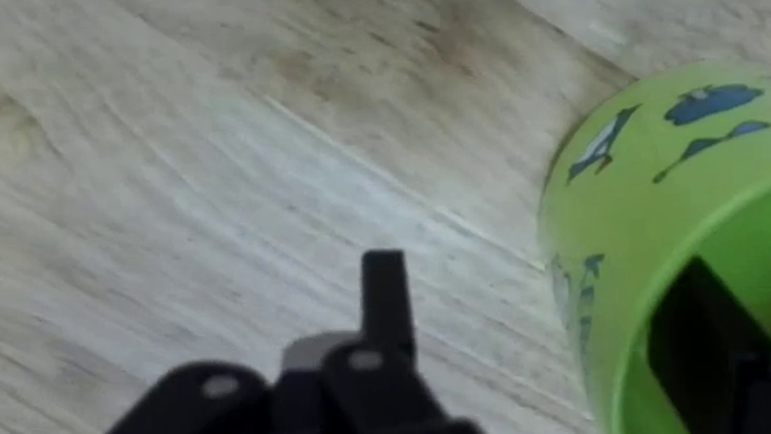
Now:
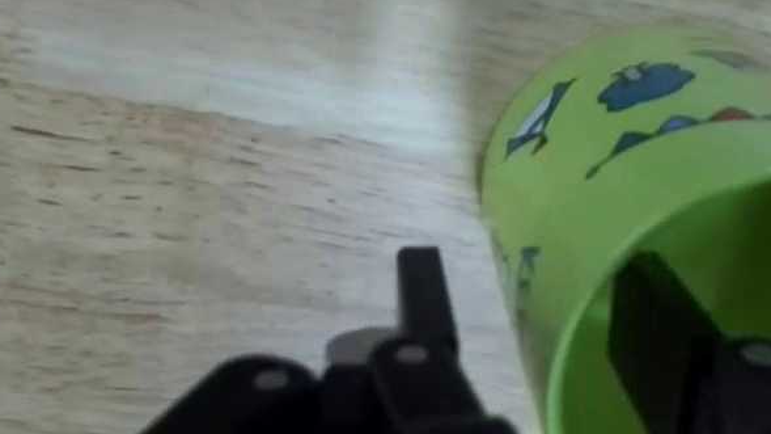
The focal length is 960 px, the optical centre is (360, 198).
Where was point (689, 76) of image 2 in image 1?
moved
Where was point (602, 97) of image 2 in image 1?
moved
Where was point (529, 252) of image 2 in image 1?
moved
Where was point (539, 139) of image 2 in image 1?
moved
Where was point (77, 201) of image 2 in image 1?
out of view
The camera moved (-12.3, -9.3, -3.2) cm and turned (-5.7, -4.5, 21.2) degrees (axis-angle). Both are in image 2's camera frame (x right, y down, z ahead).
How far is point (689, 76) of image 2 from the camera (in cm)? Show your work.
Same point in image 1: it moved, so can't triangulate
Depth ≈ 19.2 cm
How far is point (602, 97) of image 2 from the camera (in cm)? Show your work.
Same point in image 1: it moved, so can't triangulate
Depth ≈ 19.9 cm
